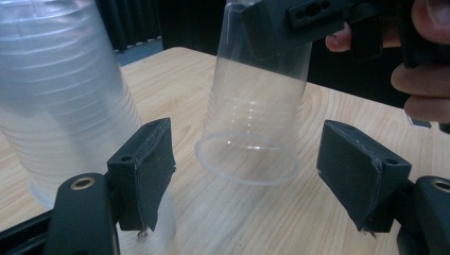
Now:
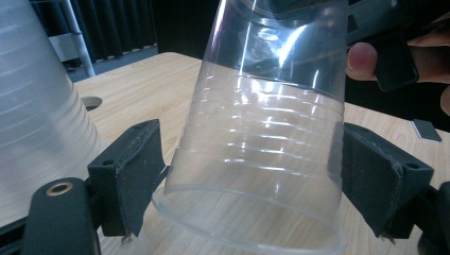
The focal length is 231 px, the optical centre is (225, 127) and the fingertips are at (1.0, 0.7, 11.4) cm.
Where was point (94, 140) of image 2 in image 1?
[138, 121]
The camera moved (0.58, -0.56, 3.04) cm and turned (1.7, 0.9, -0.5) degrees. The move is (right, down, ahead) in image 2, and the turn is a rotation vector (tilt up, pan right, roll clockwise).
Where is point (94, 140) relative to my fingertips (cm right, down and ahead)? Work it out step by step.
Same point in image 1: (138, 121)
Lens distortion: small
Without the rotation = (138, 121) rotated by (-1.7, -0.9, 0.5) degrees = (134, 127)
Parallax in x = 134 - 94 = 40 px
Pixels from centre = 134 - 225 = -91 px
Depth = (focal length * move right - pixels from centre * move ahead) / parallax = (231 * 0.58 - (-91) * 3.04) / 40 = (133.98 - (-276.64)) / 40 = 410.62 / 40 = 10.3 cm
Right of the camera = (x - centre x) * depth / focal length = (94 - 225) * 10.3 / 231 = -5.8 cm
Down from the camera = (y - centre y) * depth / focal length = (140 - 127) * 10.3 / 231 = 0.6 cm
Offset = (right, down, depth) - fingertips = (-5.8, 0.6, 10.3) - (1.0, 0.7, 11.4) = (-6.8, -0.1, -1.1) cm
Between the fingers? no
